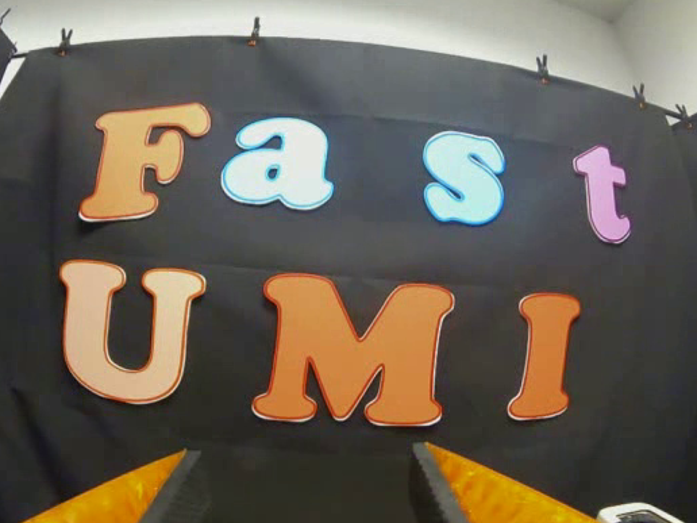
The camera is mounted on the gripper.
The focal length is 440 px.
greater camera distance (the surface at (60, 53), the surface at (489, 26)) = The surface at (489, 26)
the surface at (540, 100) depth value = 0.98 m
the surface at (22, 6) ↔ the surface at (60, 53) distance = 1.04 m
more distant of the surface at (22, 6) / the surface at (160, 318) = The surface at (22, 6)
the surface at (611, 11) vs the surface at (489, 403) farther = The surface at (611, 11)
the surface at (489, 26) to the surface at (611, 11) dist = 1.01 m
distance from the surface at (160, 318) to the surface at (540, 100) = 1.08 m
